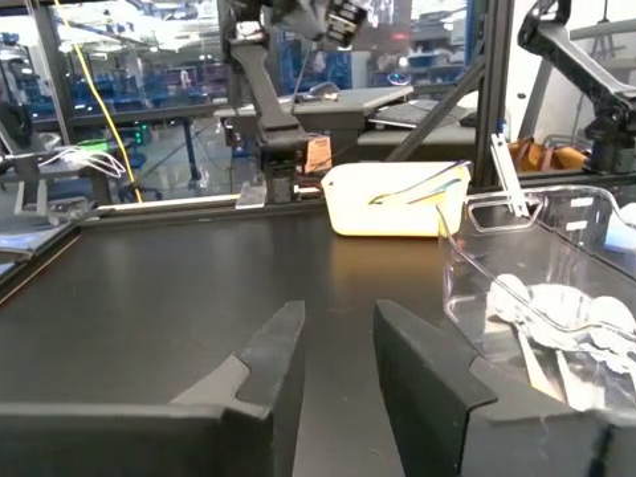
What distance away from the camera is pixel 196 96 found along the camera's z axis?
344.4cm

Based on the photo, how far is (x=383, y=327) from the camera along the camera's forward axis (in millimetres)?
95

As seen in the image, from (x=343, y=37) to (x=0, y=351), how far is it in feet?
1.76

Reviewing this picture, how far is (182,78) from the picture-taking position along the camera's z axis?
3394mm

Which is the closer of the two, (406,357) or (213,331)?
(406,357)

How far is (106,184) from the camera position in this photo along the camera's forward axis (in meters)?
2.10

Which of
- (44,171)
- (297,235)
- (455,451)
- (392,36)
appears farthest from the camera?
(392,36)

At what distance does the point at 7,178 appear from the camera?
6.028 ft

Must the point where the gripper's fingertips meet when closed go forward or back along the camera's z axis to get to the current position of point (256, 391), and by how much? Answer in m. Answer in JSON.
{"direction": "back", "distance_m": 0.049}

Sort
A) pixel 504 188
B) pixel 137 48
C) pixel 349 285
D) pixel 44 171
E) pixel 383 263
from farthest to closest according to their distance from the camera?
pixel 137 48
pixel 44 171
pixel 504 188
pixel 383 263
pixel 349 285

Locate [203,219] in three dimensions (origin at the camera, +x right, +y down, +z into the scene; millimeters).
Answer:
(-201, -33, 742)

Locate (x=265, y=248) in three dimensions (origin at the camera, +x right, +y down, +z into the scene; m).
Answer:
(-0.075, 0.014, 0.605)

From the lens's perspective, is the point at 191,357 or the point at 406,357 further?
the point at 191,357

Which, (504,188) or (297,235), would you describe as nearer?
(297,235)

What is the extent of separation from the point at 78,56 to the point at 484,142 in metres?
3.42

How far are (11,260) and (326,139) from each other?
0.71 metres

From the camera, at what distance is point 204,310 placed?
45.3cm

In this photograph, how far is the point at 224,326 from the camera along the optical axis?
423 mm

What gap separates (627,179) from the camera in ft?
2.54

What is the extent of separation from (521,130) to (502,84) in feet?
2.63

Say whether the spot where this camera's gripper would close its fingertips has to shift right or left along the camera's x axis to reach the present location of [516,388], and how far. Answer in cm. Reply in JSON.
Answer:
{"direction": "right", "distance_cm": 2.4}

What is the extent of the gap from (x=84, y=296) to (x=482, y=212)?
0.59m

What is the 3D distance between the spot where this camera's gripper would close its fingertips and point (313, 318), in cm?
32.3

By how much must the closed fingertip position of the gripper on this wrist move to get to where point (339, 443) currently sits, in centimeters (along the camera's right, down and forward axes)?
(0.9, 11.6, 17.4)

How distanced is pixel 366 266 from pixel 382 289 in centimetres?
6.1

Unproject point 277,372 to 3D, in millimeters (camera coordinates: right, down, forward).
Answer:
(-6, 21, 67)

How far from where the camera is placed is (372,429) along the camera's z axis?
0.29m
